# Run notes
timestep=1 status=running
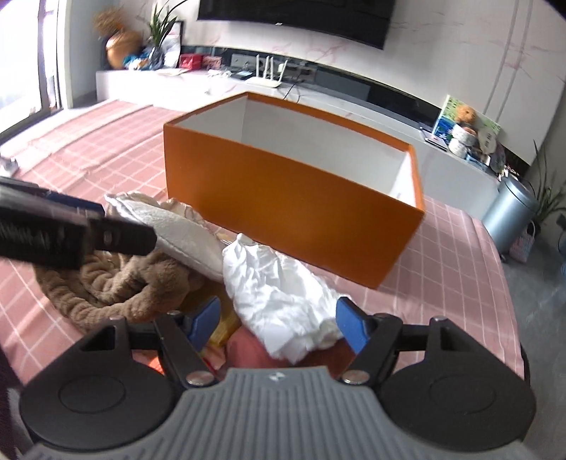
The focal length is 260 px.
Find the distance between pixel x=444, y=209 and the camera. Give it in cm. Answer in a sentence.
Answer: Relative to the camera, pixel x=444, y=209 sits at a depth of 48.2 centimetres.
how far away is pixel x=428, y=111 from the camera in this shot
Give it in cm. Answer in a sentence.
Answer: The z-distance from the camera to pixel x=428, y=111 is 129.7 centimetres.
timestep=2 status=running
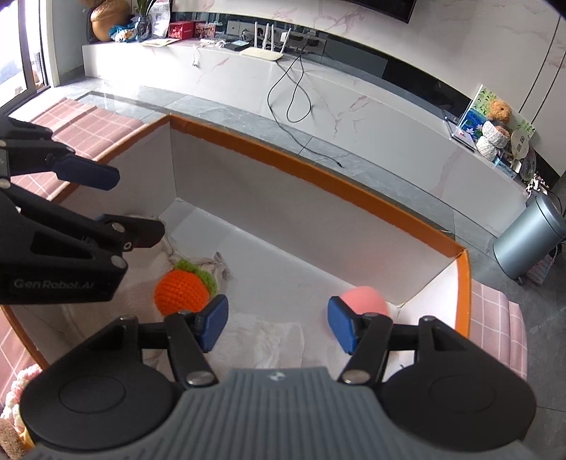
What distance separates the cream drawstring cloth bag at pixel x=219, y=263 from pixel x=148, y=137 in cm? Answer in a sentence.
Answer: Measured point to point, the cream drawstring cloth bag at pixel x=219, y=263 and pixel x=148, y=137 are 13.7 centimetres apart.
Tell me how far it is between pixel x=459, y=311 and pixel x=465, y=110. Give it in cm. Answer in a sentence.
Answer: The distance of pixel x=459, y=311 from pixel x=465, y=110 is about 134.2 centimetres.
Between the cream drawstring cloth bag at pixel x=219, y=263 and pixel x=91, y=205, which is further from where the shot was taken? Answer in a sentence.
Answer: When pixel x=91, y=205 and the cream drawstring cloth bag at pixel x=219, y=263 are compared by camera distance, the farther is the cream drawstring cloth bag at pixel x=219, y=263.
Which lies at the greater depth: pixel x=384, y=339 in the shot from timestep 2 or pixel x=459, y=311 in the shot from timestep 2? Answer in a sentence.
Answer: Comparing how far pixel x=384, y=339 in the shot from timestep 2 and pixel x=459, y=311 in the shot from timestep 2 are from the camera, the farther is pixel x=459, y=311 in the shot from timestep 2.
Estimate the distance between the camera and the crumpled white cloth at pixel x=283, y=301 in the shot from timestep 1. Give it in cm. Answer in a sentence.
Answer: Along the camera's viewing axis, the crumpled white cloth at pixel x=283, y=301 in the shot from timestep 1 is 17.9 centimetres out.
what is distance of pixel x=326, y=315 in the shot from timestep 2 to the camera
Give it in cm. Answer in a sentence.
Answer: In camera coordinates, pixel x=326, y=315 in the shot from timestep 2 has a depth of 24.9 centimetres.
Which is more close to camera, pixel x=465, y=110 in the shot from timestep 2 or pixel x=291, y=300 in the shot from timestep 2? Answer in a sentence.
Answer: Between pixel x=465, y=110 in the shot from timestep 2 and pixel x=291, y=300 in the shot from timestep 2, the one that comes first in depth is pixel x=291, y=300 in the shot from timestep 2.
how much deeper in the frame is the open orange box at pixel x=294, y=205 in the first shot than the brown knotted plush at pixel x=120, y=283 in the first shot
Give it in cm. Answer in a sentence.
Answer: The depth of the open orange box at pixel x=294, y=205 in the first shot exceeds that of the brown knotted plush at pixel x=120, y=283 in the first shot by 7.9 centimetres.
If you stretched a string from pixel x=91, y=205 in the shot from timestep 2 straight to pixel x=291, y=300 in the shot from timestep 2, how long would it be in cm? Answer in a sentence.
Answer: Going straight from pixel x=91, y=205 in the shot from timestep 2 to pixel x=291, y=300 in the shot from timestep 2 covers 20.3 centimetres.
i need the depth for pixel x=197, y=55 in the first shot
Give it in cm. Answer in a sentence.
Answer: Seen from the camera, pixel x=197, y=55 in the first shot lies at a depth of 152.9 centimetres.
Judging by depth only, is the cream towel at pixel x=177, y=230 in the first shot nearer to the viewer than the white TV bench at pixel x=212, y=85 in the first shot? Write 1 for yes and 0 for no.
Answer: 1
